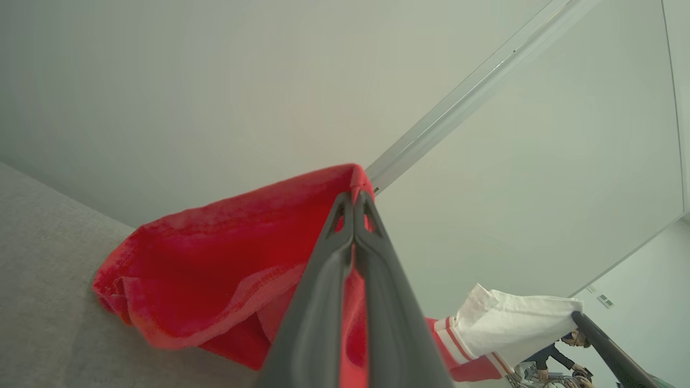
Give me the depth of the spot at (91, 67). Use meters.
Roughly 0.374 m.
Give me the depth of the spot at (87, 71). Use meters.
Roughly 0.375 m.
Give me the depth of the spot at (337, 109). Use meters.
Roughly 0.475 m.
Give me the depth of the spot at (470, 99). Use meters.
Roughly 0.471 m.
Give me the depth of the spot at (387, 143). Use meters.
Roughly 0.525 m.
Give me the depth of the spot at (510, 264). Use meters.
Roughly 0.764 m.
